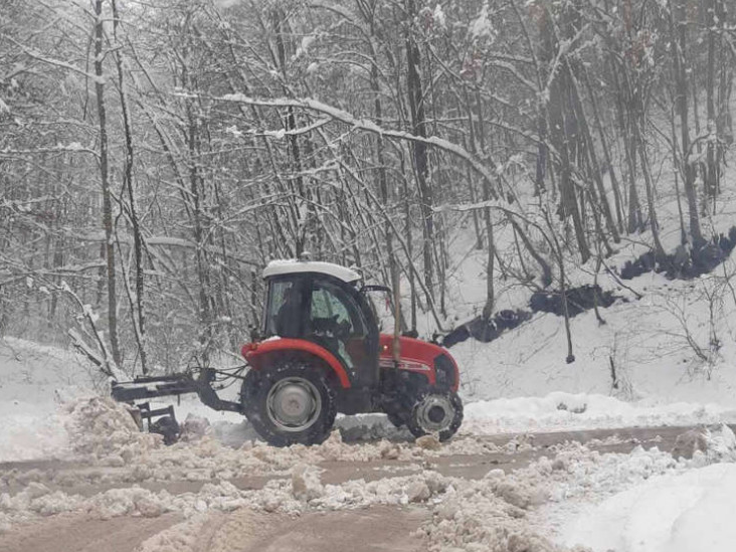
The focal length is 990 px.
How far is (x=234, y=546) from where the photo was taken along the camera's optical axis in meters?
6.85

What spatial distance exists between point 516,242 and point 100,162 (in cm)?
881

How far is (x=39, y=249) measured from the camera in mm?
22167

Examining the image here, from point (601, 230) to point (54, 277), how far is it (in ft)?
37.6

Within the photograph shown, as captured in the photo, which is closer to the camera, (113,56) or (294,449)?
(294,449)

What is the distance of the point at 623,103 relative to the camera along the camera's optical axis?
20607 mm

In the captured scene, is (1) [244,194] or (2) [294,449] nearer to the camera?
(2) [294,449]

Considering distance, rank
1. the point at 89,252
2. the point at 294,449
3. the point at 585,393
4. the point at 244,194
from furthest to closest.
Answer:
the point at 89,252, the point at 244,194, the point at 585,393, the point at 294,449

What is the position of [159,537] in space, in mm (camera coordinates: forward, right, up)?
(6882, -1464, -1835)

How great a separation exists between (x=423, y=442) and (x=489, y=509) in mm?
3814

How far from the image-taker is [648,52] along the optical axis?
674 inches

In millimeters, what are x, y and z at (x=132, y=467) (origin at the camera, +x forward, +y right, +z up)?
(9857, -2369, -1920)

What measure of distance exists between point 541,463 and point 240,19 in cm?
1547

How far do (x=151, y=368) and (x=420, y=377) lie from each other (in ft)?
31.0

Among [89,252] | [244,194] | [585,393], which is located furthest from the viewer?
[89,252]

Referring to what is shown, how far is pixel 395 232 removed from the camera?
19688 millimetres

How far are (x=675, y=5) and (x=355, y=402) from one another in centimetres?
1258

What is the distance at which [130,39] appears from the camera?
1984 centimetres

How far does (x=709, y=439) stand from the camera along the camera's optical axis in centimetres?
901

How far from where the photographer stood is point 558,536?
6876 mm

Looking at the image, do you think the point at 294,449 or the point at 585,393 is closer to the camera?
the point at 294,449

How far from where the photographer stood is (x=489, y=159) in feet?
65.2

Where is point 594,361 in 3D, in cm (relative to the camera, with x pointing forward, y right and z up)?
(1848, 425, -160)
